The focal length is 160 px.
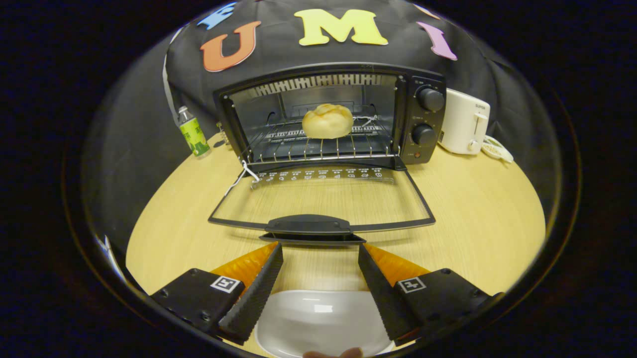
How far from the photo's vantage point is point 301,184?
0.832 feet

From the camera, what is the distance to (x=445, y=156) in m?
0.279

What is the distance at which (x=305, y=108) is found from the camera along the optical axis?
1.266ft

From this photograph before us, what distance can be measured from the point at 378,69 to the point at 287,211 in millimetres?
248

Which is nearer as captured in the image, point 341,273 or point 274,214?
point 341,273

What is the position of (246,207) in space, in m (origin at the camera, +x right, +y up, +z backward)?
(-0.119, -0.047, -0.227)

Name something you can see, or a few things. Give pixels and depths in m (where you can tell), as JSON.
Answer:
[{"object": "wire rack", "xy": [298, 144]}, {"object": "small bottle", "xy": [193, 131], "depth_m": 0.326}, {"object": "tabletop", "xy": [473, 218]}, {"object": "white toaster", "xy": [465, 127]}, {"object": "white bowl", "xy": [321, 318]}, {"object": "round bread roll", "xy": [328, 121], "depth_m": 0.213}]

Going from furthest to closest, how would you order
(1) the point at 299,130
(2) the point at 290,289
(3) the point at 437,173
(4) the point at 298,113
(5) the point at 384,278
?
(4) the point at 298,113 → (1) the point at 299,130 → (3) the point at 437,173 → (2) the point at 290,289 → (5) the point at 384,278

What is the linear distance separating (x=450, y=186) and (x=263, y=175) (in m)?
0.338

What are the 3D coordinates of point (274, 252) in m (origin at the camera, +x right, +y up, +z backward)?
(-0.042, -0.071, -0.121)

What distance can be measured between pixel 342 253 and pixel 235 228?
0.154 metres

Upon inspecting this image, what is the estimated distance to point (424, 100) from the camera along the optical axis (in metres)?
0.148

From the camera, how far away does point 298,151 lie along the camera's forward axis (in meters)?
0.275

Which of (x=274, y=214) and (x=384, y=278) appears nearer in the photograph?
(x=384, y=278)

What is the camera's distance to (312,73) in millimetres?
158

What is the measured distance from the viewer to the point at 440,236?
15.2cm

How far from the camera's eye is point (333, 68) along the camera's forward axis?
15.0cm

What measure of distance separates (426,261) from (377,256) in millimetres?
86
